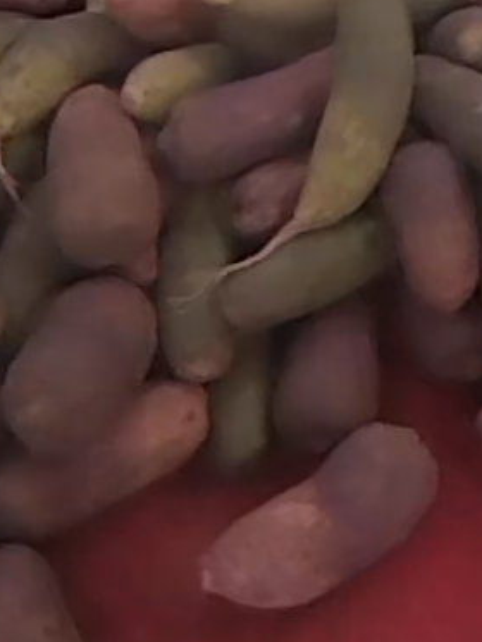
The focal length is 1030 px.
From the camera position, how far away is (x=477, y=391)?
2.516 feet

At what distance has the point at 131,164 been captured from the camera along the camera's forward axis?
701 millimetres

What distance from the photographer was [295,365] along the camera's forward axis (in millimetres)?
719

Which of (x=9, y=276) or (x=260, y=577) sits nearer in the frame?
(x=260, y=577)

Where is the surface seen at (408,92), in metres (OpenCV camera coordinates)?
(0.123, -0.167, 0.739)

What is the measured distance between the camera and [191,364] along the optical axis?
707mm

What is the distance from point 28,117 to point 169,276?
15.9 cm

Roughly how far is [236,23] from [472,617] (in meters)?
0.453

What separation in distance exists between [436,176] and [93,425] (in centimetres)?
29.5

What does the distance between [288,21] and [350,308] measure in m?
0.234

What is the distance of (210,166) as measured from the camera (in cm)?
74.5

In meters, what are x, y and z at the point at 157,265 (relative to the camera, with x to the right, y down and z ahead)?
(-0.059, -0.039, 0.720)

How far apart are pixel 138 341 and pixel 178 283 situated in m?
0.091

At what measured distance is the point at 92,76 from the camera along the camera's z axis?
0.800 m

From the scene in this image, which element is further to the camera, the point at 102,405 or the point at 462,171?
the point at 462,171

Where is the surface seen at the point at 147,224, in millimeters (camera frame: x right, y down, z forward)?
(-64, -65, 691)

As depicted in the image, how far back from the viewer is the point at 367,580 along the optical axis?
67.3 centimetres

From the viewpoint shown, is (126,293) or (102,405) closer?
(102,405)

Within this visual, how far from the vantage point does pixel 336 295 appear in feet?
2.397

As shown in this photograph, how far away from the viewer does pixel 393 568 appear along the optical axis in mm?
680

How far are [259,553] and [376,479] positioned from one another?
8.5 cm
